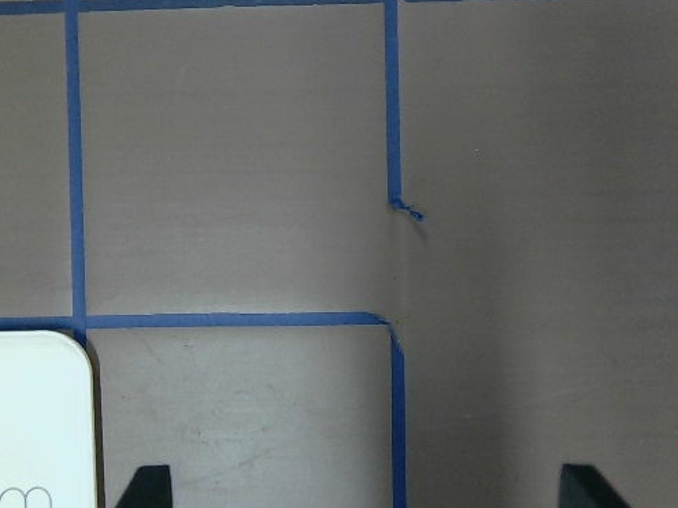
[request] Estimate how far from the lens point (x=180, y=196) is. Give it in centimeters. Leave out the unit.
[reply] 47.6
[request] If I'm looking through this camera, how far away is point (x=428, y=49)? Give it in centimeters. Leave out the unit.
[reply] 47.1
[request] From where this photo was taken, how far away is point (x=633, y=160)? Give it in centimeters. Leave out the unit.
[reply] 47.3
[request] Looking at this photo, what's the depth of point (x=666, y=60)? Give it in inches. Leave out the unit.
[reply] 18.5
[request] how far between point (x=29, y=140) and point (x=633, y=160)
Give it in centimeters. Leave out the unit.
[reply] 45.2
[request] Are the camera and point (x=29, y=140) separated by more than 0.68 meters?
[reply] no
